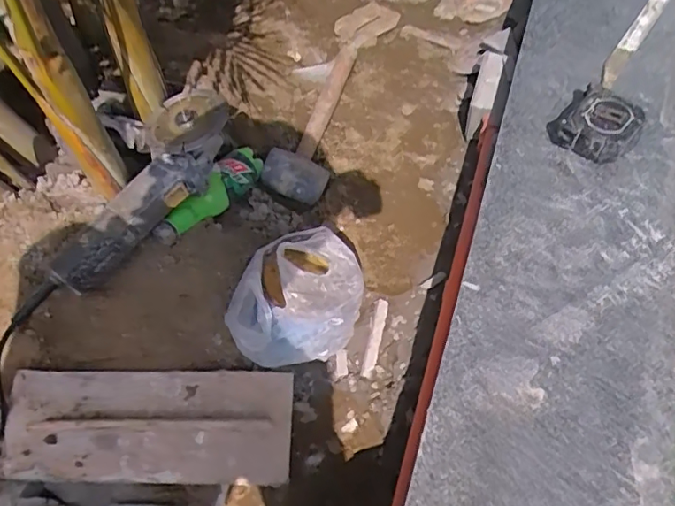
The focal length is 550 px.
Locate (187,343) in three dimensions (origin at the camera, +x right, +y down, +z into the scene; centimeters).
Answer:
(-19.0, 11.5, 70.1)

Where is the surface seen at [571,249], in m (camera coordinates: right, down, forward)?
(0.251, -0.003, 0.592)

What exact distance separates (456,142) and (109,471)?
667 mm

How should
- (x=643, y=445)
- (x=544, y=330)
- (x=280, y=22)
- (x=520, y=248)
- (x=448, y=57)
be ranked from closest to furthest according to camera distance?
(x=643, y=445), (x=544, y=330), (x=520, y=248), (x=448, y=57), (x=280, y=22)

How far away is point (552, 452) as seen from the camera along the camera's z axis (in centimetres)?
48.5

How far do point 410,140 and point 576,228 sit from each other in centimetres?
37.2

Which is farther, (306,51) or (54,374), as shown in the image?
(306,51)

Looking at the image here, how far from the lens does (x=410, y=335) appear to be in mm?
706

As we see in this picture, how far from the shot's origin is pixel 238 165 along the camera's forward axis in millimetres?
783

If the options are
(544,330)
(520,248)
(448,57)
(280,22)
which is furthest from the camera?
(280,22)

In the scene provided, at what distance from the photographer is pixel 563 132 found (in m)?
0.646

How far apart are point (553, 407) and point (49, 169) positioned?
0.669 meters

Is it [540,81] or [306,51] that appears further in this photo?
[306,51]

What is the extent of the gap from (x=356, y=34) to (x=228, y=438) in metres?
0.784

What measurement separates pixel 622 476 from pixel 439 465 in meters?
0.154

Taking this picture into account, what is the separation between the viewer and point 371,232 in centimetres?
81.2

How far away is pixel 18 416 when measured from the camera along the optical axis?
659 mm

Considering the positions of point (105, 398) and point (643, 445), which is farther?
point (105, 398)

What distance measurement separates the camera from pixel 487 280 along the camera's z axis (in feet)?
1.903

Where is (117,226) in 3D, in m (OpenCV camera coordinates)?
(-0.258, -0.031, 0.646)

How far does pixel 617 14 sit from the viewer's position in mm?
797

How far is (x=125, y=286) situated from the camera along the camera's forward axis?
679 millimetres

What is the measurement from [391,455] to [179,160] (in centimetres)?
42.7
